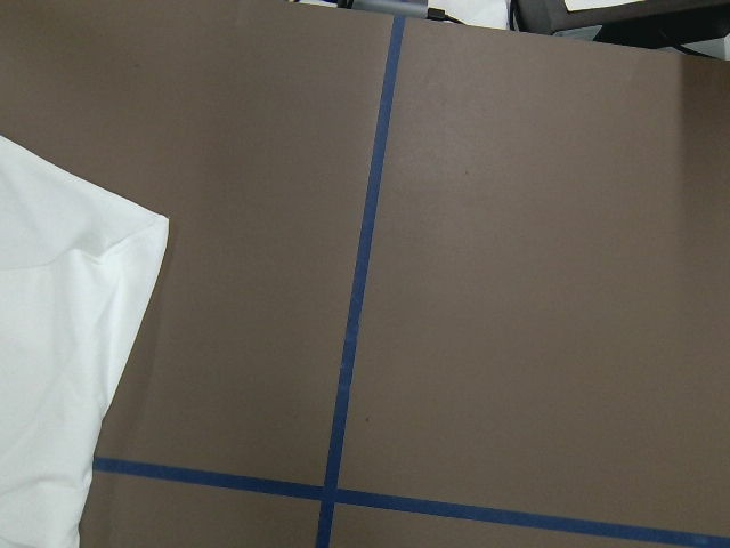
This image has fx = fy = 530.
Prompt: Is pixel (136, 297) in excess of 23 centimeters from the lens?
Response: Yes

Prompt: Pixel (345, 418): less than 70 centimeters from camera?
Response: Yes

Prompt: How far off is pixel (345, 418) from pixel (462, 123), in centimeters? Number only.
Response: 26.0

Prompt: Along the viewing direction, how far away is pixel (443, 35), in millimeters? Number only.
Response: 461

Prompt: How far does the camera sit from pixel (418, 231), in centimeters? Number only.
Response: 43.0

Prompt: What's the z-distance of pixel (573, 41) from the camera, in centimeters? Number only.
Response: 46.2

